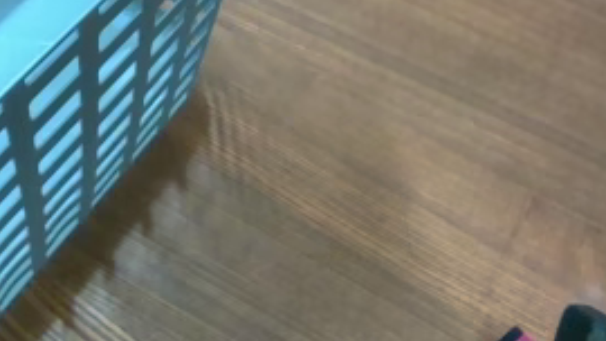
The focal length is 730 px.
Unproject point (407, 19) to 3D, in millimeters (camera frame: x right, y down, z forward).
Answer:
(79, -117, 570)

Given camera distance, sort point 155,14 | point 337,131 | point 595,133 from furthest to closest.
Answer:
point 595,133
point 337,131
point 155,14

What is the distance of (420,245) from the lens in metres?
0.482

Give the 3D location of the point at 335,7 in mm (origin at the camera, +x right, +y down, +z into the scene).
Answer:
(24, -126, 563)

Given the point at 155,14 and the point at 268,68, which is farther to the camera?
the point at 268,68

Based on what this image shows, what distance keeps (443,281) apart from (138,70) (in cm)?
25.2

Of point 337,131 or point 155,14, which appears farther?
point 337,131

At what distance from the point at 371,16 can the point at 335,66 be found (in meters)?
0.059

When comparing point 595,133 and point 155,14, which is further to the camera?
point 595,133

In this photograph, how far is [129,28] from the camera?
0.265 metres

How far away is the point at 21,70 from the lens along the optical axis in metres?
0.169

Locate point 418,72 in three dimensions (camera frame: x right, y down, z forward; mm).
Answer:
(83, -72, 548)

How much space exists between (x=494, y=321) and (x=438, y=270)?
0.042 m

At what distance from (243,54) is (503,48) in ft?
0.654

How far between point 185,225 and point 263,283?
6.0 centimetres

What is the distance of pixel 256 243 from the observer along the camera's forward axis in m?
0.460

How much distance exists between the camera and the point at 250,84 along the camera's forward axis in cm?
51.4

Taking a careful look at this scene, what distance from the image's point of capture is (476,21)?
1.910 feet

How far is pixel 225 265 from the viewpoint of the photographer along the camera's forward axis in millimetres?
449

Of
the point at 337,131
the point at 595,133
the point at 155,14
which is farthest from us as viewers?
the point at 595,133

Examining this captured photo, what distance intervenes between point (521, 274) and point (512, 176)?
0.228 ft

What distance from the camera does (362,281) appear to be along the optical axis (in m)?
0.463

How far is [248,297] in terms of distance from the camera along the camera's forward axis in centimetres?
44.3
